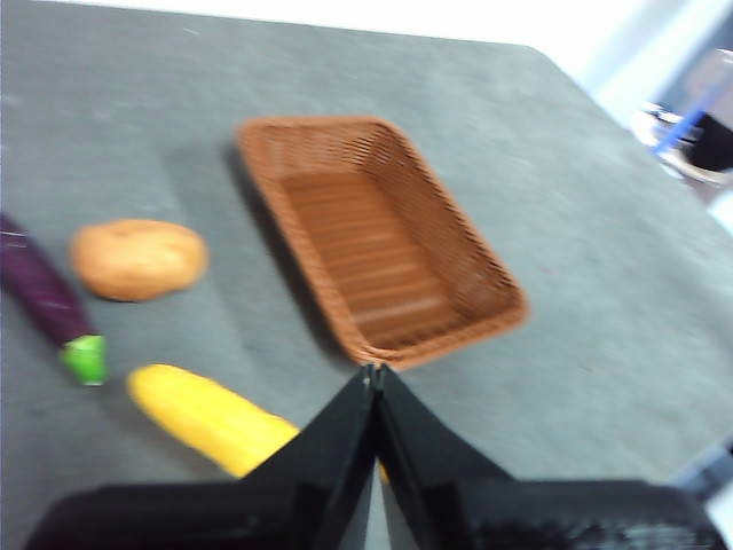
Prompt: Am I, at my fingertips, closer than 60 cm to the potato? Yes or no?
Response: yes

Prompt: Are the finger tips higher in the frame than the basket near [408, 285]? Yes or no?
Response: no

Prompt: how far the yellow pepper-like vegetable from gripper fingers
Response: 23.6 cm

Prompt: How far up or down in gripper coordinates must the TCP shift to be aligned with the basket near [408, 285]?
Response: 12.1 cm down

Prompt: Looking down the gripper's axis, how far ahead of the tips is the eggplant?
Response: 21.9 cm

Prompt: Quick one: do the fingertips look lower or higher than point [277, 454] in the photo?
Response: higher

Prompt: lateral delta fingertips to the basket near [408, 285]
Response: 3.4 cm right

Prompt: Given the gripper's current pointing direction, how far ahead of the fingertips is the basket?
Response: 37.3 cm

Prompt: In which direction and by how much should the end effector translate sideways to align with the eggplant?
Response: 23.6 cm left

